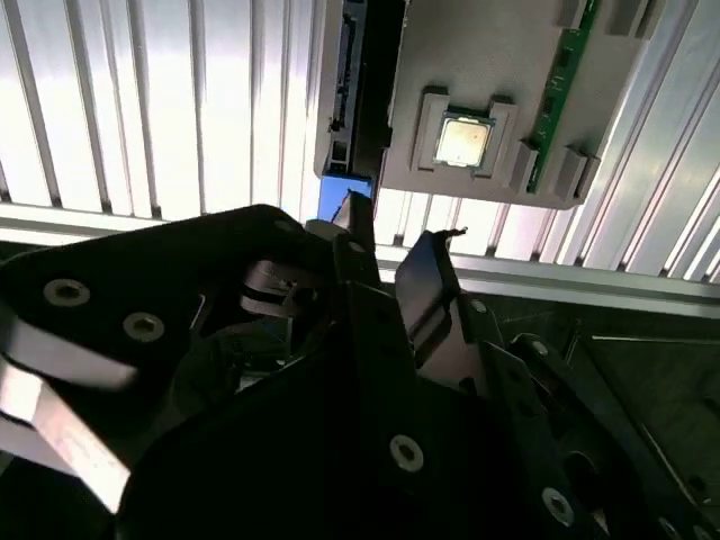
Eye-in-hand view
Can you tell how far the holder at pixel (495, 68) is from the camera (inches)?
12 inches
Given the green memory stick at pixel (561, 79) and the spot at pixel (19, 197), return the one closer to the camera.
the green memory stick at pixel (561, 79)
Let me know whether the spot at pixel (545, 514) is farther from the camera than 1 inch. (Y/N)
Y
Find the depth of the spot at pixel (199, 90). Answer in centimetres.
31 centimetres
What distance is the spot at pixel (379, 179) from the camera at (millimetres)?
187 millimetres
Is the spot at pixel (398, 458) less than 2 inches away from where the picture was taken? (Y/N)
N
